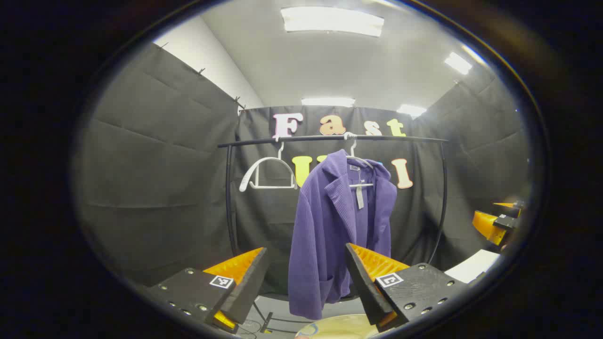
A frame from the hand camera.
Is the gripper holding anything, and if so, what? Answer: Nothing, it looks empty
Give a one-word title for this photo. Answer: Wardrobe
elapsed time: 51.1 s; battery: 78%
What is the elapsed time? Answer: The elapsed time is 51.1 s.
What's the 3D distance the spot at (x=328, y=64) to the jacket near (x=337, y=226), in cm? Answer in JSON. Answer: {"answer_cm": 253.9}
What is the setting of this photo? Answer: An indoor space with black curtains
